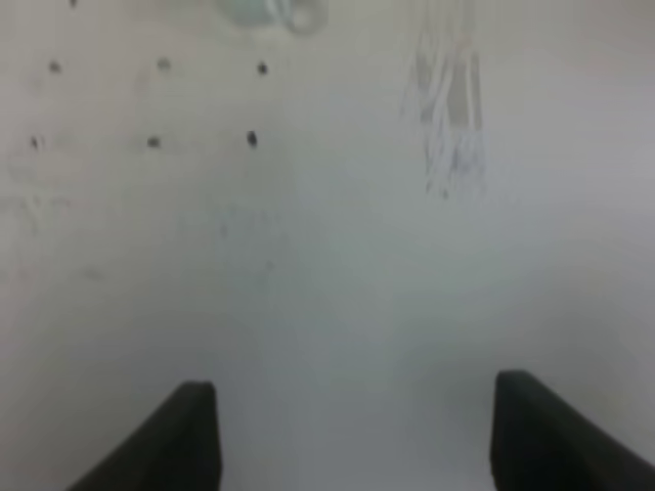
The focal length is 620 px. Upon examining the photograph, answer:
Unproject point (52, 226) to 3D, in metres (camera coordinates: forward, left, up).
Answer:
(0.413, 0.182, 0.013)

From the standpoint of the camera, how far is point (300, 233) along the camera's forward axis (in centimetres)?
39.9

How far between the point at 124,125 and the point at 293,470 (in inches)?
10.47

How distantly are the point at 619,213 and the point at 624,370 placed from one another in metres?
0.100

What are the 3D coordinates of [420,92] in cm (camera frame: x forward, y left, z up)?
(44.1, -6.4, 10.9)

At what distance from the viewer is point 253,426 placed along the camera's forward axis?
13.65 inches

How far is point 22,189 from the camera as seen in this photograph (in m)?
0.427

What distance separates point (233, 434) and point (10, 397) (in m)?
0.133

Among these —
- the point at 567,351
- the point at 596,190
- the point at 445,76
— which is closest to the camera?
the point at 567,351

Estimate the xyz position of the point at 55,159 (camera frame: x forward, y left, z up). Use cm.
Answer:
(43.7, 19.0, 6.1)

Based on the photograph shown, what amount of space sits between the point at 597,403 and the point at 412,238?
138 mm

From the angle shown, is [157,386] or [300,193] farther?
[300,193]

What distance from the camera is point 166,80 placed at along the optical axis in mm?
462

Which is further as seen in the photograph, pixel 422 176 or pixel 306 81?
pixel 306 81

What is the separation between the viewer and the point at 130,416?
0.354 metres

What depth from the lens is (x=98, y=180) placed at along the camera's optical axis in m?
0.427

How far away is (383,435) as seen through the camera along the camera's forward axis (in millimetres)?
340

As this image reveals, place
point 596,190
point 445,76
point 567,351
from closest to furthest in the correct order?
1. point 567,351
2. point 596,190
3. point 445,76

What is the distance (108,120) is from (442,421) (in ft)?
1.008

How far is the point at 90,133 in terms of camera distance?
1.460 ft

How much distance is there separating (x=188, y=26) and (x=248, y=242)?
0.644 feet

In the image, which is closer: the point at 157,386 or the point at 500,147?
the point at 157,386

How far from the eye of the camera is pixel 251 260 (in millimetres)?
392
